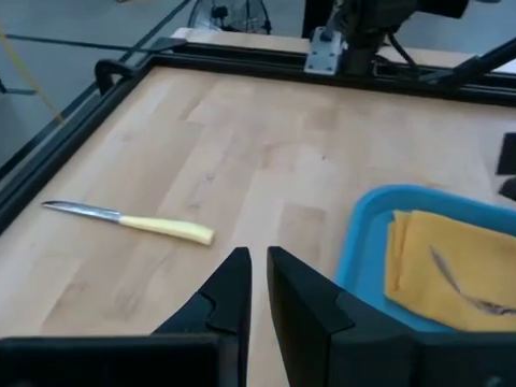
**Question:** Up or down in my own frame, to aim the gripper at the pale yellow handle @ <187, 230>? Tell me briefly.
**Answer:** Move the gripper down.

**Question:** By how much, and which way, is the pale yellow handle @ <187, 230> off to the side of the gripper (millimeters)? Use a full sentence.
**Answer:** Laterally, the pale yellow handle @ <187, 230> lies away from the gripper tips by 48 millimeters to the left.

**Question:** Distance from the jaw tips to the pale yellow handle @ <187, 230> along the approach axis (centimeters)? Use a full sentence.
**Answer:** Moving straight along its axis, the tool tip reaches the level of the pale yellow handle @ <187, 230> after 23.9 centimeters.

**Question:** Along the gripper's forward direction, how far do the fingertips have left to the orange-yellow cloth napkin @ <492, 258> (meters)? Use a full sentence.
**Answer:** The orange-yellow cloth napkin @ <492, 258> lies ahead of the gripper tips, along the gripper axis, by 0.193 meters.

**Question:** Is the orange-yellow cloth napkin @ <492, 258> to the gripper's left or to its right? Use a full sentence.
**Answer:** To line up with the orange-yellow cloth napkin @ <492, 258>, the gripper must shift right.

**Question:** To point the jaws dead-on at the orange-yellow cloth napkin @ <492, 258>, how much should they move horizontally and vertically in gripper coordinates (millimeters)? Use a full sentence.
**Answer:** Move the gripper 247 millimeters to the right and 111 millimeters down.

